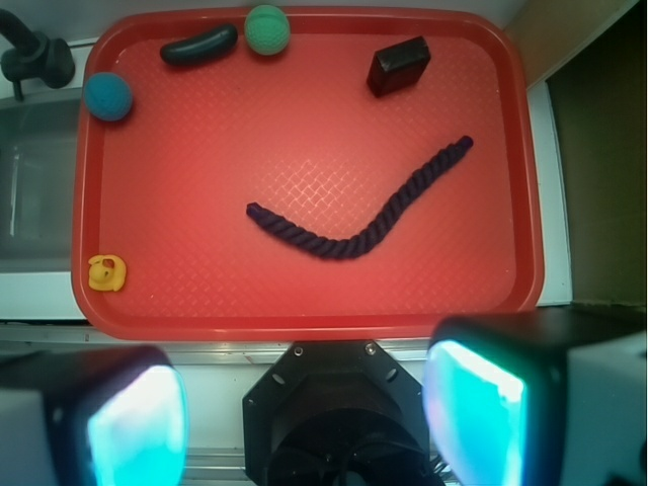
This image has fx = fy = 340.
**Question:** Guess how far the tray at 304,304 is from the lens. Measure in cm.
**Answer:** roughly 29.0 centimetres

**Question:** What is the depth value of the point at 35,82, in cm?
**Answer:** roughly 30.2 centimetres

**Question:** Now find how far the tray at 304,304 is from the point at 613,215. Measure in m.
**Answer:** roughly 0.271 metres

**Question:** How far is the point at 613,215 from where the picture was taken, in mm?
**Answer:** roughly 257 millimetres

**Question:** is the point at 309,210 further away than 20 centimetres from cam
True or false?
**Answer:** true

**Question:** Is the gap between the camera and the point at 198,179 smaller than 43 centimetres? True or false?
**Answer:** true

